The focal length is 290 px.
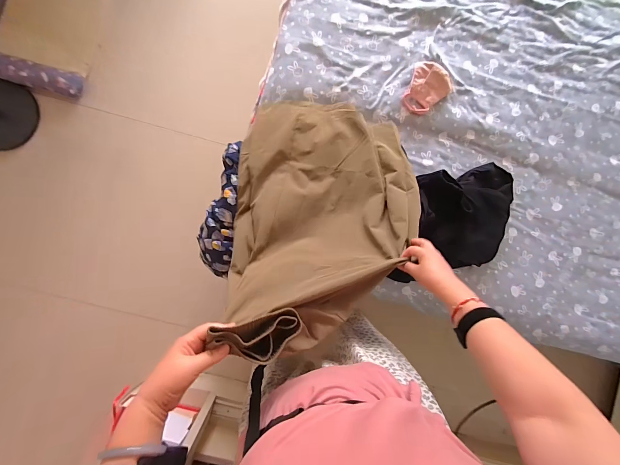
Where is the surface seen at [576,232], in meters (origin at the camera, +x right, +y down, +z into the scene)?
(0.817, -0.001, 0.894)

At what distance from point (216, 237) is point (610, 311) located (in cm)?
120.4

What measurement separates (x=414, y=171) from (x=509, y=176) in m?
0.28

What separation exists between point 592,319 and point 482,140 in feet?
2.09

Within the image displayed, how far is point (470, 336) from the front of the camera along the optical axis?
0.42 meters

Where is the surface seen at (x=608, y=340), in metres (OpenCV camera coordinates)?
(0.914, 0.330, 0.893)

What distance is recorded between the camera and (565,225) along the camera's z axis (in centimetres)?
88.9

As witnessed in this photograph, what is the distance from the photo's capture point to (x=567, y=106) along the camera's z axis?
87.8cm

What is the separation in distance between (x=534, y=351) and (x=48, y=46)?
1.82 meters

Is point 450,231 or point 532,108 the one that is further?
point 532,108

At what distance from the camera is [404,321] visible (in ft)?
4.61

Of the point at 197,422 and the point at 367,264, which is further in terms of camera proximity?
the point at 197,422

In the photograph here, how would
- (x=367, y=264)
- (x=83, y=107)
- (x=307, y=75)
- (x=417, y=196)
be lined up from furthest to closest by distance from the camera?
(x=83, y=107) > (x=307, y=75) > (x=417, y=196) > (x=367, y=264)

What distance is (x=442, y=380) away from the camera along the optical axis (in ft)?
4.22

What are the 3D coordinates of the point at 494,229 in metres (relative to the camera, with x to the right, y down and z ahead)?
(0.517, -0.007, 0.817)

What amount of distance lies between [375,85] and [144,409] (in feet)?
2.88

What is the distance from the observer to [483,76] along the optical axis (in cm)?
86.9

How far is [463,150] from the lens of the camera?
863 mm

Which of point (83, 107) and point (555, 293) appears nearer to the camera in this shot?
point (555, 293)

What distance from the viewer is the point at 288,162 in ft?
2.49

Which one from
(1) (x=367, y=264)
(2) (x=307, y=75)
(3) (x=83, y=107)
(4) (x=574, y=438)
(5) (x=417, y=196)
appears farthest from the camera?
(3) (x=83, y=107)

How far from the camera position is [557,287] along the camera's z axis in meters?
0.87

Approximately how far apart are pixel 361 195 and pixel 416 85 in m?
0.36
